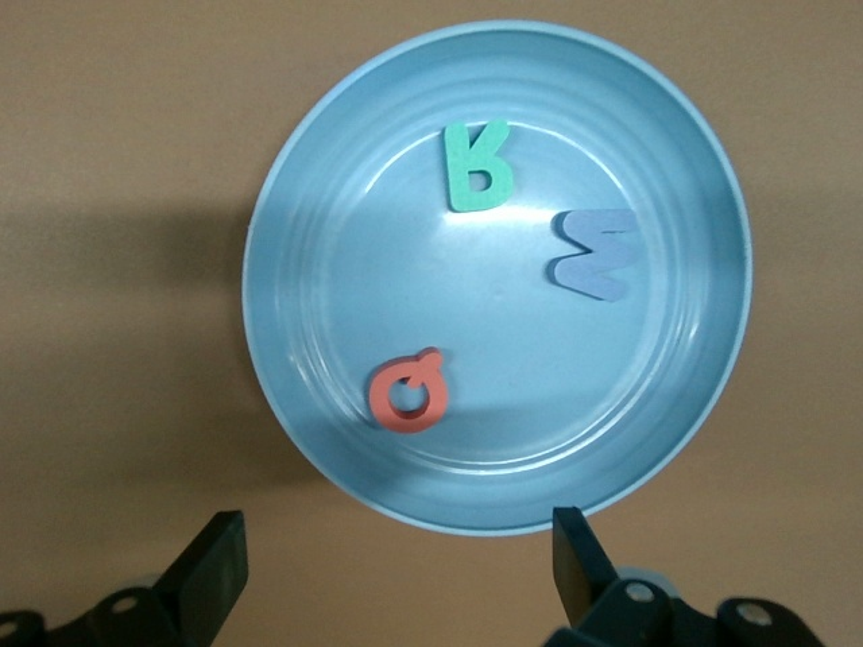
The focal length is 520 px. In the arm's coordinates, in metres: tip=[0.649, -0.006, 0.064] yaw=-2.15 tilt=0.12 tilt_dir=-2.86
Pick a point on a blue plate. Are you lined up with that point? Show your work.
Blue plate: at (585, 367)
Going straight down, the gripper lands at: (395, 443)
Error right in the image ≈ 0.083 m
Error up in the image ≈ 0.028 m
Image right, in the arm's axes = (cos(yaw), sin(yaw)) = (cos(-2.15), sin(-2.15)) = (-0.547, -0.837)
Image up, in the arm's axes = (-sin(yaw), cos(yaw)) = (0.837, -0.547)
Move = error right · image right + error up · image up = 0.083 · (-0.547, -0.837) + 0.028 · (0.837, -0.547) = (-0.022, -0.085) m
Goal = tip + move = (0.649, -0.006) + (-0.022, -0.085) = (0.627, -0.091) m
Distance to move = √((-0.022)² + (-0.085)²) = 0.088 m
Lined up (within 0.02 m)? 0.088 ≥ 0.02, so no
